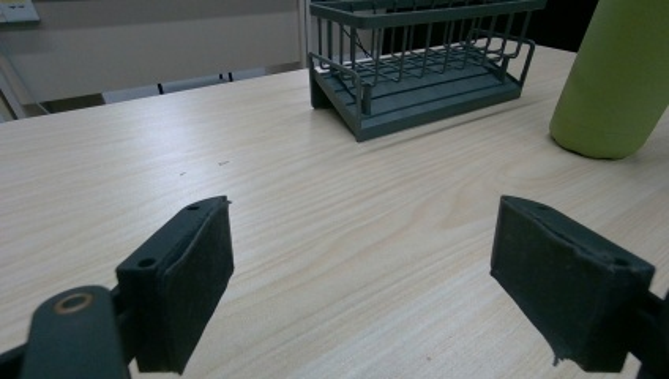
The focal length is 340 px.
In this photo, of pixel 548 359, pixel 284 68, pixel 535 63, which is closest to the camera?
pixel 548 359

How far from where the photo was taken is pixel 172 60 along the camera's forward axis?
1433 mm

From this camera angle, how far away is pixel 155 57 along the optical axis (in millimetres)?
1395

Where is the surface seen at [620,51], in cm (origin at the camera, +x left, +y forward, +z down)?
(-20.2, 24.0, -9.8)

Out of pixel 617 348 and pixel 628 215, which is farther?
pixel 628 215

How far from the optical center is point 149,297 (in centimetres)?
6.4

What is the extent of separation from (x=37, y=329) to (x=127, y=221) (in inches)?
7.52

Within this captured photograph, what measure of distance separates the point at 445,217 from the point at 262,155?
0.518ft

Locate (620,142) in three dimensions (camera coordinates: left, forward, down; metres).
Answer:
(-0.228, 0.270, -0.037)

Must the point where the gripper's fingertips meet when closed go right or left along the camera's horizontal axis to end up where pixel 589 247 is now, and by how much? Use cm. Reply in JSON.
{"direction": "right", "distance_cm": 4.3}

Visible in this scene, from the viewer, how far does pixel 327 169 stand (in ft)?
0.898

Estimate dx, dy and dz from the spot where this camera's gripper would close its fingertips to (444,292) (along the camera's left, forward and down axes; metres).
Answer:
(-0.047, 0.062, 0.045)

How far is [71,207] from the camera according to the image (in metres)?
0.236

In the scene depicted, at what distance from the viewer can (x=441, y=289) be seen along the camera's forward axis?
177 mm

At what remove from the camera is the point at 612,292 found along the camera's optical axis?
0.206 feet

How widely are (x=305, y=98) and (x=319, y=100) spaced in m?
0.037

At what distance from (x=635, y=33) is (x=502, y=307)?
0.213 meters

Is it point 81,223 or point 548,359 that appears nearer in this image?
point 548,359

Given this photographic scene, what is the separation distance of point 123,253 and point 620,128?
362mm

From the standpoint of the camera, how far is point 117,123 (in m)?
0.350

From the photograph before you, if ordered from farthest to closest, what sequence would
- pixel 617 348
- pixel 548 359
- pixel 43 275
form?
1. pixel 43 275
2. pixel 548 359
3. pixel 617 348

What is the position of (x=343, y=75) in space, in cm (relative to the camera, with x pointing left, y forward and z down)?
(-0.8, 32.7, -11.0)

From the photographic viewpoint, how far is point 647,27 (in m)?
0.226

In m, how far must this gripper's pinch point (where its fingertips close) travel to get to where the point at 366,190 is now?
0.138

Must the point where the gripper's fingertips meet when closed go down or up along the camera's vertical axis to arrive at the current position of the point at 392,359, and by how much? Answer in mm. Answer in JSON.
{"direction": "down", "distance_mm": 66}

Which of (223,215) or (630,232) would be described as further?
(630,232)

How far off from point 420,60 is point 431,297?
30.1 centimetres
